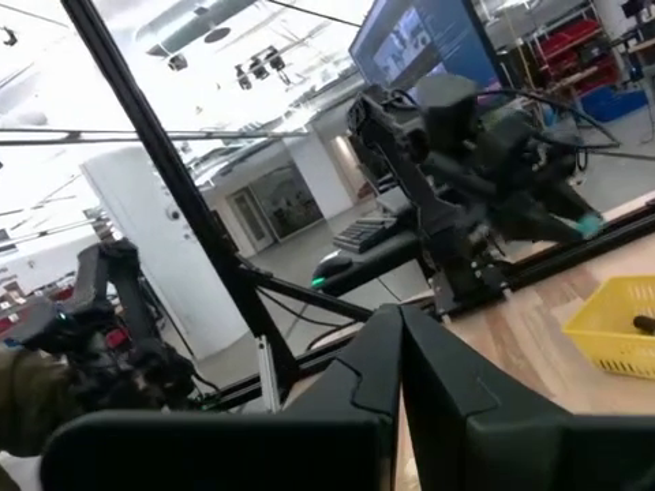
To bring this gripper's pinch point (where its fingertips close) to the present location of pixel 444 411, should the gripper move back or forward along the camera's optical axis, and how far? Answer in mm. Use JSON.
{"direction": "back", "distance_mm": 42}

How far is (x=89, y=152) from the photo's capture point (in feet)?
12.538

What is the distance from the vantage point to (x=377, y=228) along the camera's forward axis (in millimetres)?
1294

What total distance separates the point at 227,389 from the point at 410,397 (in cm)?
90.4

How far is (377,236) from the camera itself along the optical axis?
1252 mm

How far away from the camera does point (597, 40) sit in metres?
4.545

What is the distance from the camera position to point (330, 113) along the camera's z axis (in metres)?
4.989

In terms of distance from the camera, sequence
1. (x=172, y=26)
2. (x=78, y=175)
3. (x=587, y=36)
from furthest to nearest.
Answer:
(x=587, y=36)
(x=78, y=175)
(x=172, y=26)

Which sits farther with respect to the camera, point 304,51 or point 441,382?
point 304,51

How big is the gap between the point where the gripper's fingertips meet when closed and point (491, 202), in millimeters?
387

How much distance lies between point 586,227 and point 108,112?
395.0 cm

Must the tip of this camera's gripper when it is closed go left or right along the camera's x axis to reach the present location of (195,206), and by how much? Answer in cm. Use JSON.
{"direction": "left", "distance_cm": 24.0}

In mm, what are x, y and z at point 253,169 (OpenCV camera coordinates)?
(-813, -839, 4976)

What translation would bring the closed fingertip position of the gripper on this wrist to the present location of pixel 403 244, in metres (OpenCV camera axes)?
(0.181, -0.021, 1.036)

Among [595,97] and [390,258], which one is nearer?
[390,258]

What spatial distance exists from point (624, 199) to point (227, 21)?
3.511m

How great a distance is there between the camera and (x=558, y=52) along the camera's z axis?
4.633 m

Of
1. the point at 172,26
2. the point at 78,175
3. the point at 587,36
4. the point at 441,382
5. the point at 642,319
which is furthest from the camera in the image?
the point at 587,36

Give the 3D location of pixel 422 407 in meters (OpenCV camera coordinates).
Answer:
(0.017, 0.029, 0.079)

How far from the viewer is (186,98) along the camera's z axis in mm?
4747

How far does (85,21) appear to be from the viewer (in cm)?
72.4

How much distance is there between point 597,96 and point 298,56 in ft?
11.066

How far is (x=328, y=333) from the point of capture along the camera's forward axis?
0.935 meters

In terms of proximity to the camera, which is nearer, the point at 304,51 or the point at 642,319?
the point at 642,319

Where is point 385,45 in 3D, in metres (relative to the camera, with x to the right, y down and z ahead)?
(0.173, -0.589, 1.294)

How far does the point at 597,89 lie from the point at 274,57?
3.611 m

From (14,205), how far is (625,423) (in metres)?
4.754
